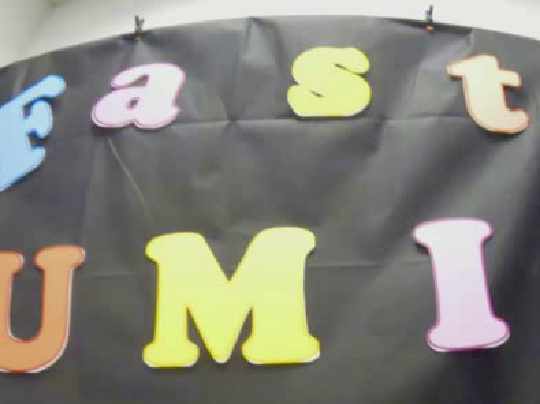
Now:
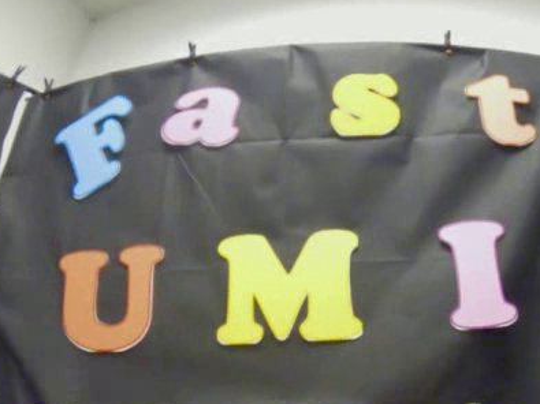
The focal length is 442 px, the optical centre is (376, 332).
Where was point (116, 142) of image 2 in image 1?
[44, 126]
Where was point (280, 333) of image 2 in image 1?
[219, 354]
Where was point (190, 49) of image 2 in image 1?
[137, 24]
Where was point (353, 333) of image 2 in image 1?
[308, 354]
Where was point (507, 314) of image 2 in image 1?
[497, 332]
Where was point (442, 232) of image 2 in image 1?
[417, 232]
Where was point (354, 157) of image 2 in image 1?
[314, 142]
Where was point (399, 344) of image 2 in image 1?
[364, 367]
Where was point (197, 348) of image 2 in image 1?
[121, 370]
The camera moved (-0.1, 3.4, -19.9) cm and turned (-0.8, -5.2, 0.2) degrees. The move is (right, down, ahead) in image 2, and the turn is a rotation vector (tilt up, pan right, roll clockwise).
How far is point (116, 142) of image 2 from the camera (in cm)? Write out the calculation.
Same point in image 1: (44, 126)
Lens distortion: too large to triangulate
Estimated depth ~ 98.3 cm
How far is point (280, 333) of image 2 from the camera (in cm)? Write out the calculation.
Same point in image 1: (219, 354)
Lens distortion: too large to triangulate
Estimated depth ~ 103.2 cm
